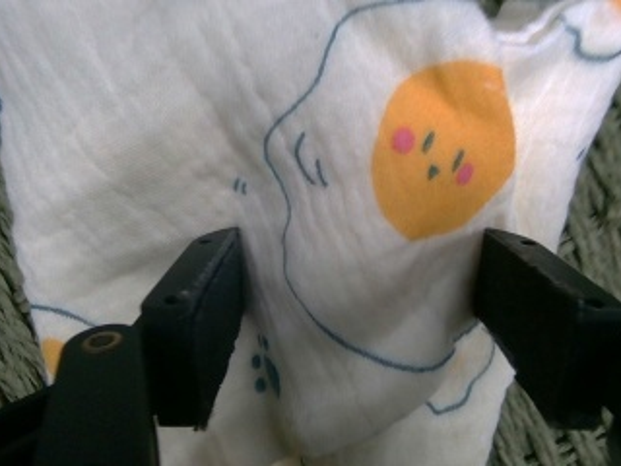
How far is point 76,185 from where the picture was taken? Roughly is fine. About 10 centimeters.
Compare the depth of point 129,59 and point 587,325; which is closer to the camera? Point 587,325.
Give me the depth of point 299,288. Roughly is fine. About 9 centimeters.
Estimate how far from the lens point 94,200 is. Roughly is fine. About 10 centimeters.
